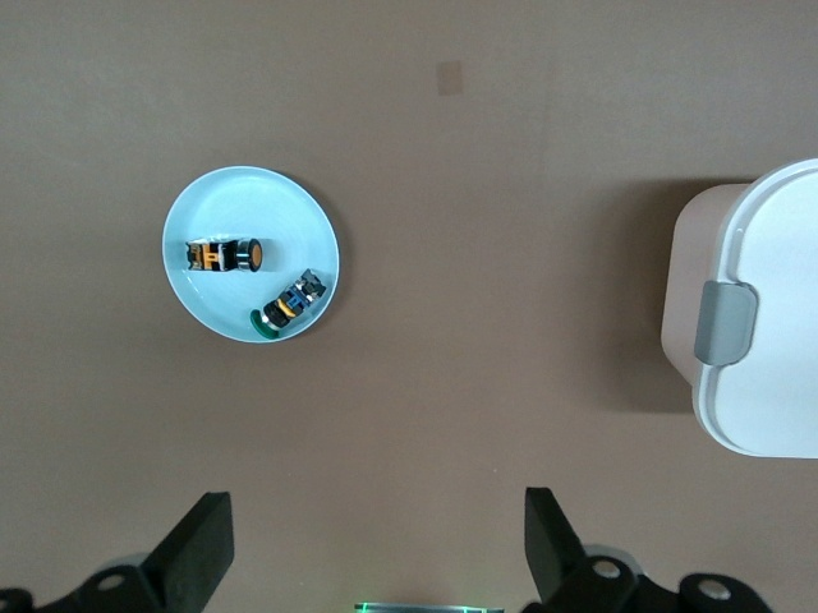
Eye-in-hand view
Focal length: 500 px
How should I move, left or right, to get my gripper in line with the box near (753,333)? right
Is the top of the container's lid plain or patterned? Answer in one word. Plain
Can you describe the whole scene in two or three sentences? A plain brownish surface is seen from above, with a round light blue plate holding two small toy vehicles on the left. A white-lidded container with a grey latch is partly visible at the right edge. Black mechanical parts reach in from the bottom of the view.
how much do we translate the arm in the plane at right angles to the fingers to target the plate near (206,300)
[centimetres] left by 21.8, then up by 4.1
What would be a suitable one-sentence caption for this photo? Two small toy vehicles sit on a light blue plate, with a lidded white container off to the right.
Based on the wrist camera, what up or down move of the end effector aligns it with the box near (753,333), in centimetres? up by 2.8
